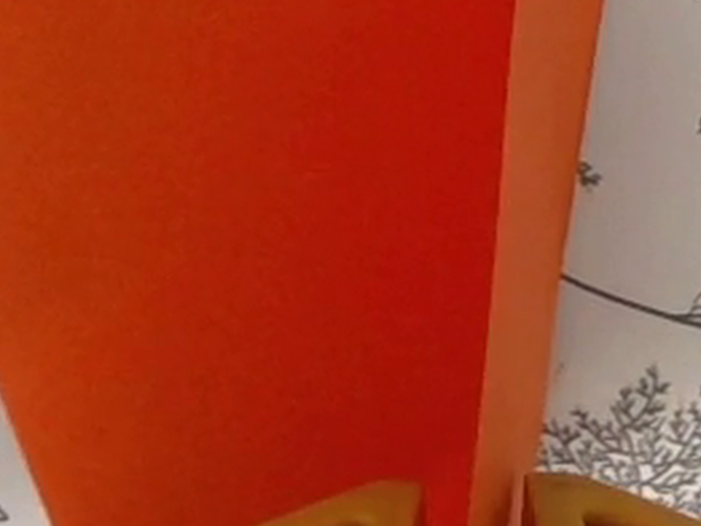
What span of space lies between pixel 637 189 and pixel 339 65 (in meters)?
0.035

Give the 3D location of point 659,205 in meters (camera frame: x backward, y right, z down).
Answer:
(-0.113, 0.034, -0.006)

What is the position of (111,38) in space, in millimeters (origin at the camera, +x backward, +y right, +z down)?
(-105, -23, -22)

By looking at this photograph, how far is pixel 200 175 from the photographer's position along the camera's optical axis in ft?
0.354

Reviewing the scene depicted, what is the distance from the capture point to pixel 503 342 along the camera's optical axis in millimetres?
102

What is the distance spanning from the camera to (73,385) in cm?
11.5

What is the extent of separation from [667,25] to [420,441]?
2.02 inches

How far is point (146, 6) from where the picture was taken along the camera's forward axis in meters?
0.104

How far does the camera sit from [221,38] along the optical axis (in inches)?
4.09

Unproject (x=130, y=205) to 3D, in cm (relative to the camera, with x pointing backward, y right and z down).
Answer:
(-10.9, -2.2, -0.6)

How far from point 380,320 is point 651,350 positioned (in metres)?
0.031

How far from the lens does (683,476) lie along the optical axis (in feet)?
0.395

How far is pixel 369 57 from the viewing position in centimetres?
10.3

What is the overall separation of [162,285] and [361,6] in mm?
35

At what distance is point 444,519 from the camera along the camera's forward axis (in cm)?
11.3

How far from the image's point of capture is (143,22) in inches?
4.10

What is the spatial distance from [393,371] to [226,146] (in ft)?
0.094
